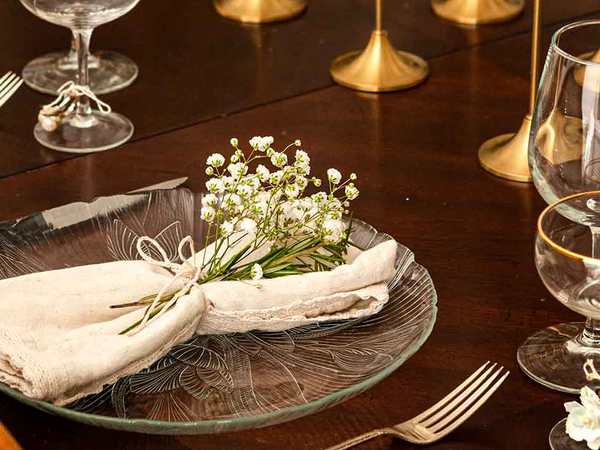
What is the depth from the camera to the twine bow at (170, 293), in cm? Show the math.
Edges: (143, 236), (128, 335)
True size parallel to the image plane ~ 5.7 cm
Size in pixels = sqrt((143 - 128)**2 + (335 - 236)**2) = 100 px
Focal length ~ 3320 px
Depth = focal length * true size / size in pixels = 3320 * 5.7 / 100 = 189.2 cm
